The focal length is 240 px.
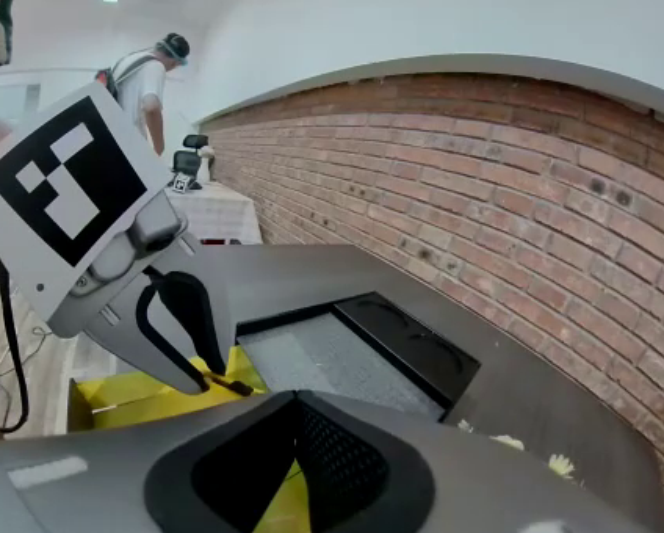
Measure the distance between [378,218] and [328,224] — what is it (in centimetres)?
28.8

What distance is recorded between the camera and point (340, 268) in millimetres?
700

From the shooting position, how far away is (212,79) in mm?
2102

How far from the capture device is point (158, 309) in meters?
0.32

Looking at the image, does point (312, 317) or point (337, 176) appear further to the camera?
point (337, 176)

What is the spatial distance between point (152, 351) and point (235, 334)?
0.13m

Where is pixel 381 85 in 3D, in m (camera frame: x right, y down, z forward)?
(0.213, -0.726, 0.831)

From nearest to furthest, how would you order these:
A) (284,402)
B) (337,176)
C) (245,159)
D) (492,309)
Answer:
(284,402) < (492,309) < (337,176) < (245,159)

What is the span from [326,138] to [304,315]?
104.3 centimetres

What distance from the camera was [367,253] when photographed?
944 mm

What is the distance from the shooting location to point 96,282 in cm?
8.8

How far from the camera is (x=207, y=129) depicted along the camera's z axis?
108.17 inches

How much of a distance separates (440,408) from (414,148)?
0.81m

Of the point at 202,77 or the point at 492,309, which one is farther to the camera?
the point at 202,77

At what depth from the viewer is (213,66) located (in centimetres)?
209.4

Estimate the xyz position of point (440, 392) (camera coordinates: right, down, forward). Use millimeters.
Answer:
(120, 133, 228)

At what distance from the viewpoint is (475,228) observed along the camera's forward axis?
25.76 inches

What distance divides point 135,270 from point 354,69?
1036mm

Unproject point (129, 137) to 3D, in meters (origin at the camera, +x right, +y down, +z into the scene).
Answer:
(-0.091, -0.061, 0.078)

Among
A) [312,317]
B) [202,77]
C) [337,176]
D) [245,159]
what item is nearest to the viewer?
[312,317]

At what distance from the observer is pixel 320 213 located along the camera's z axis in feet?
3.80

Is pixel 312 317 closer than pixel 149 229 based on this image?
No

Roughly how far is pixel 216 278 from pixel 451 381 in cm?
27.1
